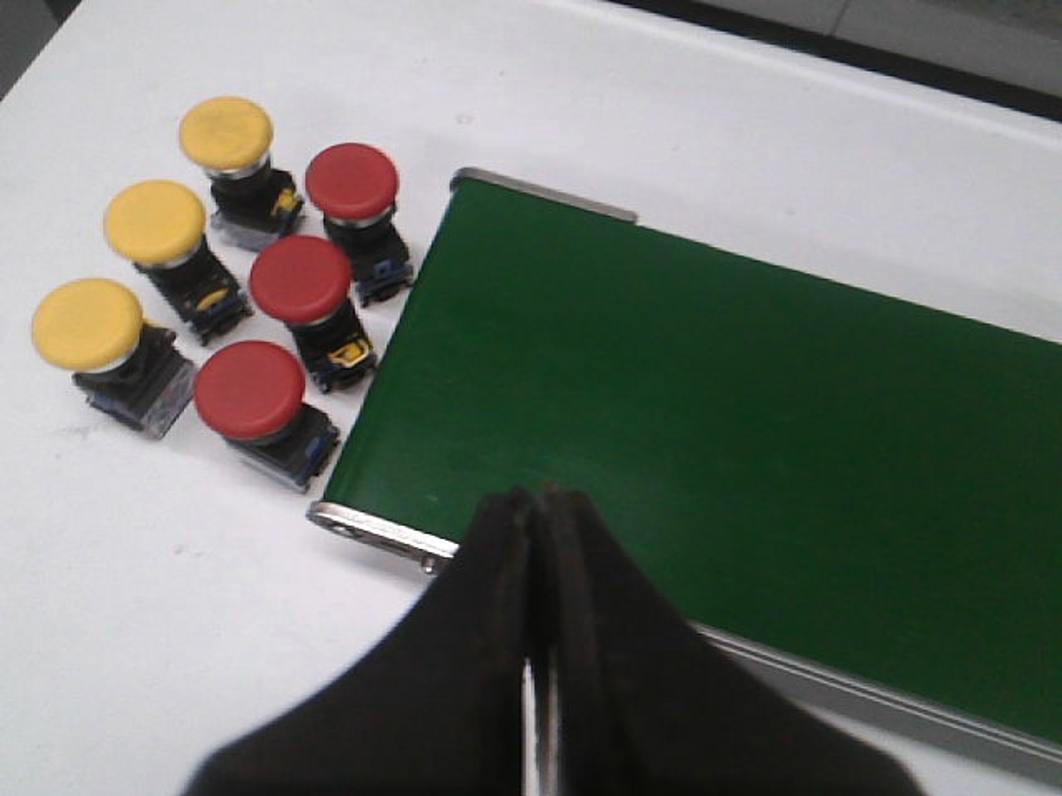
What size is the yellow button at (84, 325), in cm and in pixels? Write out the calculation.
True span ≈ 3.8 cm
Endpoints: (32, 325), (141, 325)
Span in pixels = 141 - 32 = 109 px
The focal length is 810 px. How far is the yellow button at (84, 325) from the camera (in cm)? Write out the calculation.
Depth = focal length * true span / span in pixels = 810 * 3.8 / 109 = 28.2 cm
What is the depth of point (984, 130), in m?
0.460
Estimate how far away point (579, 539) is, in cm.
10.1
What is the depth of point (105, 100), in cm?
44.1
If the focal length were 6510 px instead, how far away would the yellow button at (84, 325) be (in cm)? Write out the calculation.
Depth = focal length * true span / span in pixels = 6510 * 3.8 / 109 = 227.0 cm
